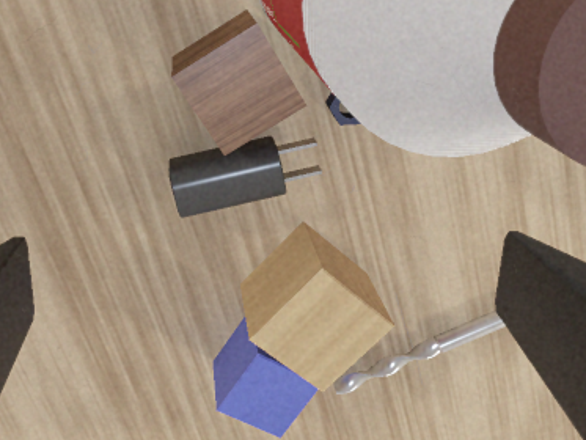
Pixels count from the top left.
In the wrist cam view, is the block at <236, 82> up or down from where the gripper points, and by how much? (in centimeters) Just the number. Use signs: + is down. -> -1.3
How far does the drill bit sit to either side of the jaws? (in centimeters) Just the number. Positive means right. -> 8.9
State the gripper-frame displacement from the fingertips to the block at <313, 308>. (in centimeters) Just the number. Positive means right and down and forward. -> (2.7, 7.8, 10.7)
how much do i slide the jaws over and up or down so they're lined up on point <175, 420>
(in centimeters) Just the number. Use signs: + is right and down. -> (-3.4, 16.8)
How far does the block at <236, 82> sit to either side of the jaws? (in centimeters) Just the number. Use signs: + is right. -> -0.3
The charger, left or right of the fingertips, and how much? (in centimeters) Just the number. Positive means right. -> -0.4
